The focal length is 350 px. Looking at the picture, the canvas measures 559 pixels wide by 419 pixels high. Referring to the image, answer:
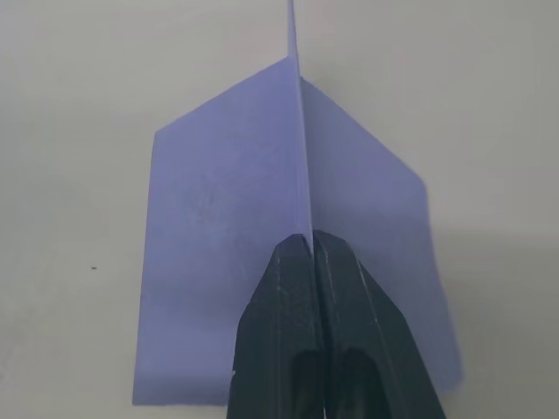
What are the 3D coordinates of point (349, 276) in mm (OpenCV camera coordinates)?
(14, 14, 71)

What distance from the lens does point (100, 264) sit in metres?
0.122

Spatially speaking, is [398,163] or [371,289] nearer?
[371,289]

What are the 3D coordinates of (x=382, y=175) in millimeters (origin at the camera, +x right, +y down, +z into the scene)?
(36, -12, 120)

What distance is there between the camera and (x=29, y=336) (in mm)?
119

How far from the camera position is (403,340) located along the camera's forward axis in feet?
0.202

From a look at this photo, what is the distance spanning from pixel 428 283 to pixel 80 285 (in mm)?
117

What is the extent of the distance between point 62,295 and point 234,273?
0.069 meters

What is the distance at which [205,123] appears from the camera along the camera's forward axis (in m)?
0.135

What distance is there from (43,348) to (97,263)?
33 millimetres

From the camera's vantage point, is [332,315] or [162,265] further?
[162,265]

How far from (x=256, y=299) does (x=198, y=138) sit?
8.1 cm

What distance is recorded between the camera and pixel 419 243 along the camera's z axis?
0.361 ft

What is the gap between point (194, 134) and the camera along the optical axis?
0.436ft

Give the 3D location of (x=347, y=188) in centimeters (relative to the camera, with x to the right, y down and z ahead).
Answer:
(2.3, -0.7, 11.4)

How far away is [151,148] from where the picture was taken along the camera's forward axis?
0.140 metres

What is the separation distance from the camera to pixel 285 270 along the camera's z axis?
7.3cm

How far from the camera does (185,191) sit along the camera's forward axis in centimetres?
12.0

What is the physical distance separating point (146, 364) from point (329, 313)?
6.8 centimetres

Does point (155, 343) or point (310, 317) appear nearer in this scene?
point (310, 317)
